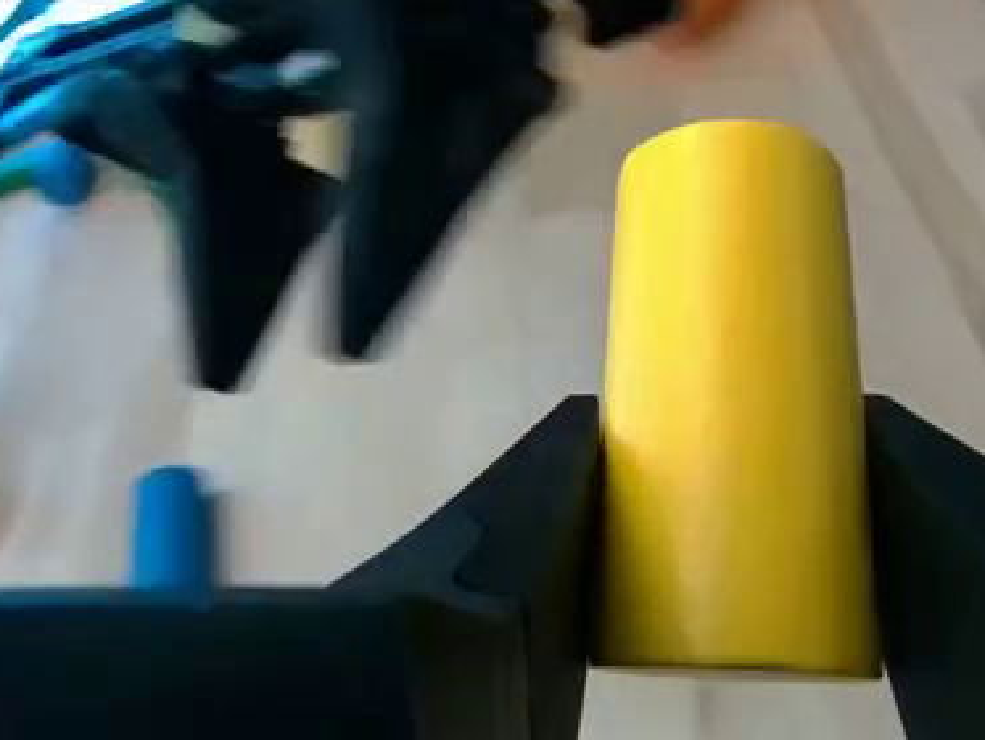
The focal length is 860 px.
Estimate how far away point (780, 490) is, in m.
0.08
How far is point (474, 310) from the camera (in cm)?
43.3
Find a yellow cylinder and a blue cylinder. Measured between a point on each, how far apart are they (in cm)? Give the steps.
Yellow cylinder: at (735, 482), depth ≈ 8.4 cm
Blue cylinder: at (172, 564), depth ≈ 35.5 cm
Difference in the image plane ≈ 22.0 cm
Depth difference = 35.5 - 8.4 = 27.1 cm
Total distance = √(difference in the image plane² + depth difference²) = √(22.0² + 27.1²) = 34.9 cm
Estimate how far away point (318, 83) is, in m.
0.22
